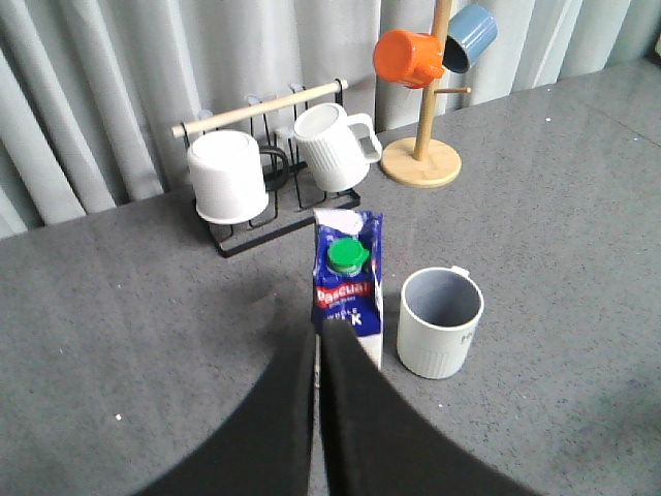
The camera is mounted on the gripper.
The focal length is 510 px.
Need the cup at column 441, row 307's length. around 4.7in
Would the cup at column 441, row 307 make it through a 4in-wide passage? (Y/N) Y
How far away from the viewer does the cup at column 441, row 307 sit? around 22.6in
